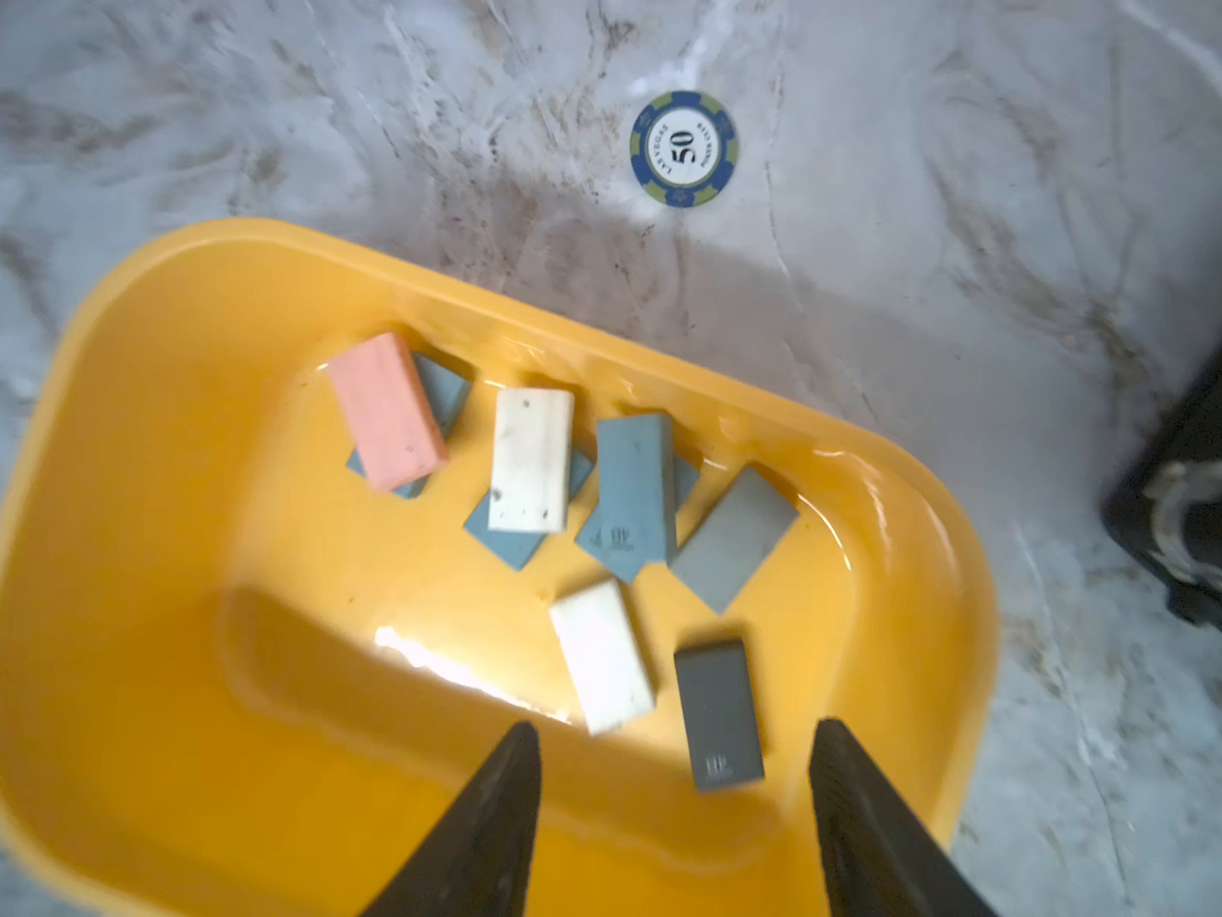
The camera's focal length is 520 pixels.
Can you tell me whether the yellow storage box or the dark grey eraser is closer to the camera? yellow storage box
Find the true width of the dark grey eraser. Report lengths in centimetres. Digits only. 2.5
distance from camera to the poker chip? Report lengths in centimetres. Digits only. 19.2
